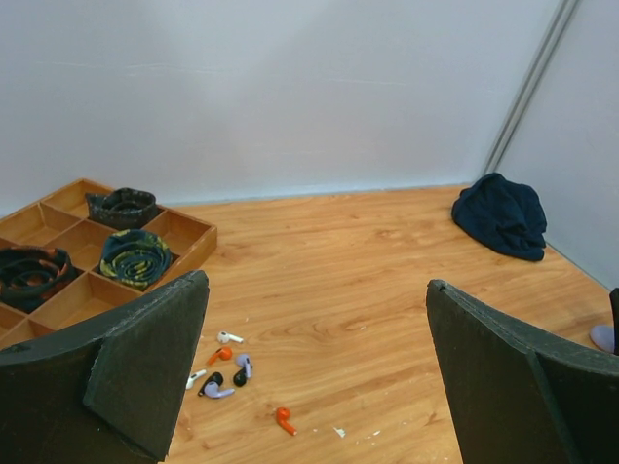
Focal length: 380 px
> If I'm looking through this camera, how far away is the surface at (288, 212)?
75.6cm
> Depth of the surface at (355, 239) from the viewer?
72.0cm
> Which is nearer to us in this shot, the surface at (402, 64) or the surface at (406, 337)?
The surface at (406, 337)
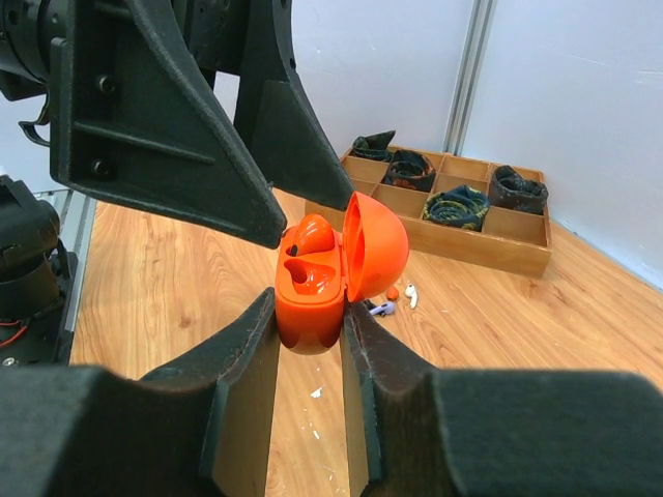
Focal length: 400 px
> If I'm looking through this camera, how far away is the surface at (279, 143)?
21.0cm
> Depth of the surface at (221, 123) from the viewer?
13.2cm
> Which is nearer to us in this shot, the surface at (156, 301) or the surface at (439, 114)?
The surface at (156, 301)
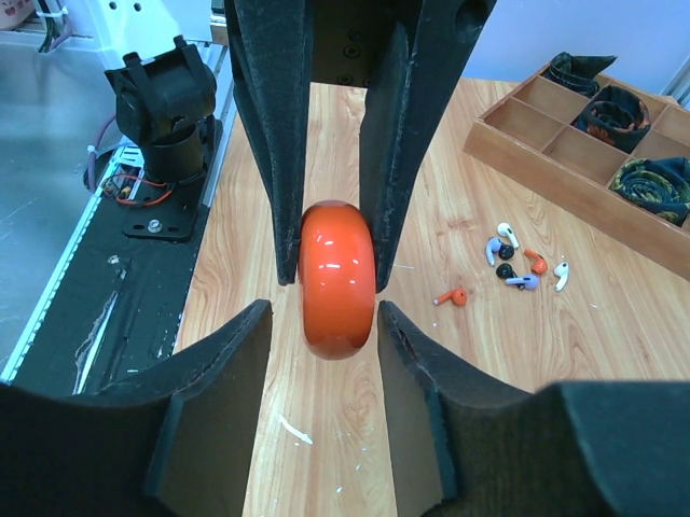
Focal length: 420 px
> If I'm looking through this camera, how far away is the surface at (202, 23)?
64.8cm
> Depth of the surface at (104, 27) from the viewer?
33.1cm
> Which is nearer to us in this shot, the surface at (114, 257) or the surface at (191, 460)?
The surface at (191, 460)
